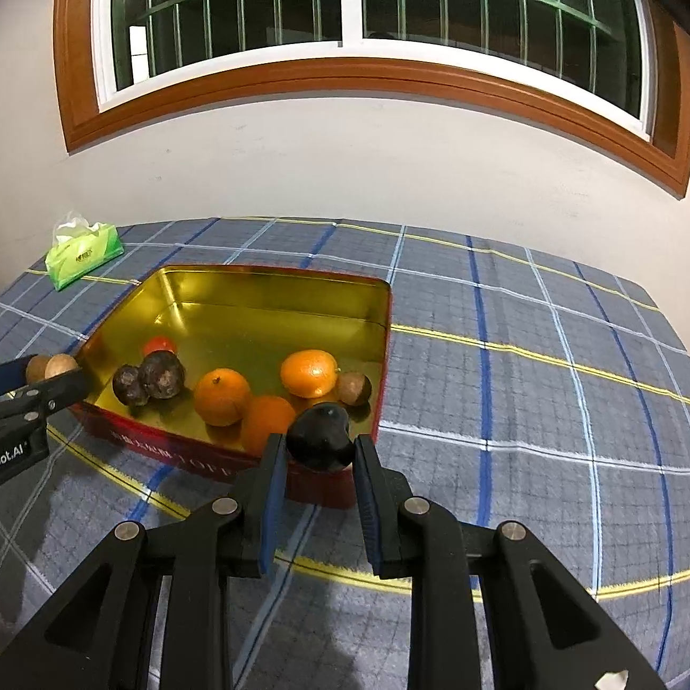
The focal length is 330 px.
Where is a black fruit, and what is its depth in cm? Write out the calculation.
Pixel: (319, 441)
Edges: (313, 406), (325, 471)
Apparent size = √((325 − 313)² + (471 − 406)²) = 66 px
Physical size ≈ 2.4 cm
Depth = focal length × physical size ÷ apparent size = 330 × 2.4 ÷ 66 = 12.0 cm
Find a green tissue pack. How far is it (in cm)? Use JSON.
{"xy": [83, 248], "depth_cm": 39.4}
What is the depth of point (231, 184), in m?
0.602
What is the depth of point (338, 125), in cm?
47.9
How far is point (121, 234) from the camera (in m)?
0.527
